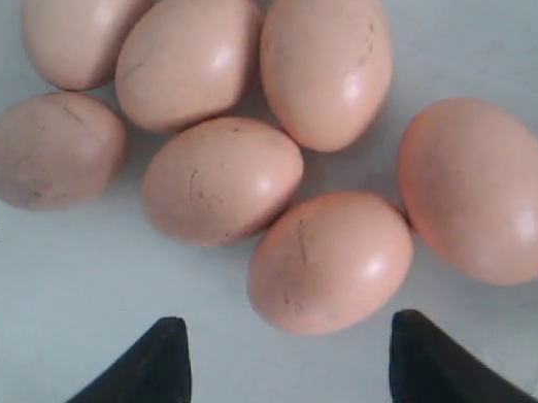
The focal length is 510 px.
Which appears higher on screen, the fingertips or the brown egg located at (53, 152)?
the brown egg located at (53, 152)
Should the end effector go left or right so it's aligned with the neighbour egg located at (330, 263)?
right
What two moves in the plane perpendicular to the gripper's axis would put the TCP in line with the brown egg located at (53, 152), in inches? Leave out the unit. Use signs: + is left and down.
[3.1, -1.2]
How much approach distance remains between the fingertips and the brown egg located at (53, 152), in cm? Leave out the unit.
7.1
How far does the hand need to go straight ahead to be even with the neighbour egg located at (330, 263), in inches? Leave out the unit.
1.3
